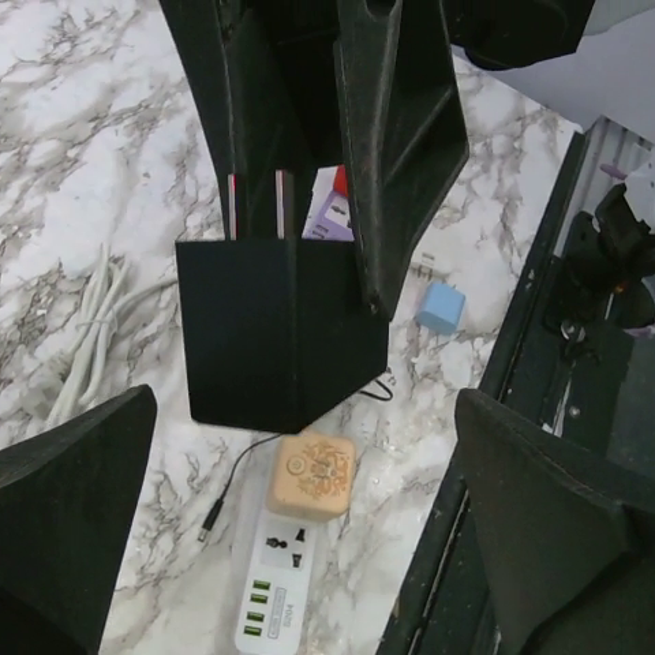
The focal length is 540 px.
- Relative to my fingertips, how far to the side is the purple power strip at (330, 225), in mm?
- 10 millimeters right
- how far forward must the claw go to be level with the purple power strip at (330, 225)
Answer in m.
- Roughly 0.366 meters
